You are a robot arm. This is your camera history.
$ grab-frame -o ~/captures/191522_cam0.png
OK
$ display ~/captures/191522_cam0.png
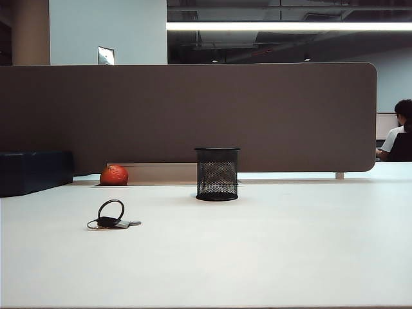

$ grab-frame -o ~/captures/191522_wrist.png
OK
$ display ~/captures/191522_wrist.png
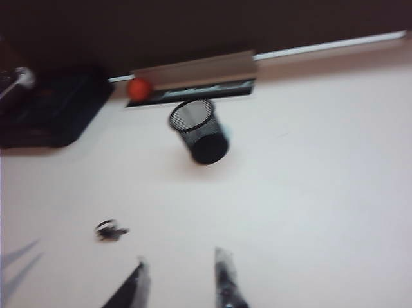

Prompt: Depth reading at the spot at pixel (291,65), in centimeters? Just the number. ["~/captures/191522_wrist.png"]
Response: 69.0

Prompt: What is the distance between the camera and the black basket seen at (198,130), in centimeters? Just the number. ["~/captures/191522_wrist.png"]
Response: 50.8

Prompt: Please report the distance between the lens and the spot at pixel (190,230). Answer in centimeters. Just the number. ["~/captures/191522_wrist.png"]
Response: 48.0

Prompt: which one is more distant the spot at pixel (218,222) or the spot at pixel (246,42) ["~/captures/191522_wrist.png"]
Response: spot at pixel (246,42)

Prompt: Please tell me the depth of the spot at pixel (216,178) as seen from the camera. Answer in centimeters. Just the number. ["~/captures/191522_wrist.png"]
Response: 53.5

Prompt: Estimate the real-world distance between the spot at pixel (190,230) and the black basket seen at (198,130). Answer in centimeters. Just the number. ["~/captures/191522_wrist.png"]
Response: 16.9

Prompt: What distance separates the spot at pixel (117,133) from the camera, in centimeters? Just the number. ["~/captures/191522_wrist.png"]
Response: 75.3

